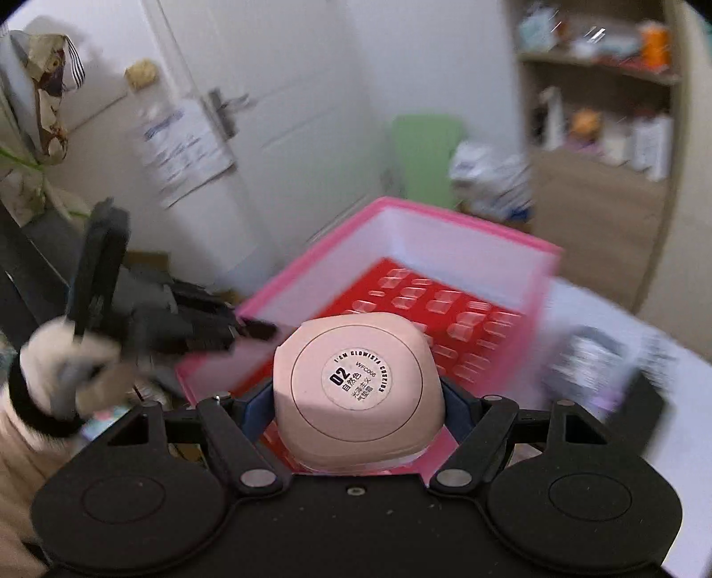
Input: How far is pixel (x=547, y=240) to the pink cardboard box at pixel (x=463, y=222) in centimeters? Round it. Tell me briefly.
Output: Straight line: 87 cm.
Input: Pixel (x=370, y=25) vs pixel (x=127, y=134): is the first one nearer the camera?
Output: no
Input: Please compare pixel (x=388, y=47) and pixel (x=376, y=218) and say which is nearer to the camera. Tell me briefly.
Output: Pixel (x=376, y=218) is the nearer one.
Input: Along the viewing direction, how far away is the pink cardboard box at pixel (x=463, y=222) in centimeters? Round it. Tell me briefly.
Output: 32 cm, roughly.
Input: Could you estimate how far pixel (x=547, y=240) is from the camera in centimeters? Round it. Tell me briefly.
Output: About 98 cm from the camera.
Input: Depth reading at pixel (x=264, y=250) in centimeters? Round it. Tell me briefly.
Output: That's 135 cm.
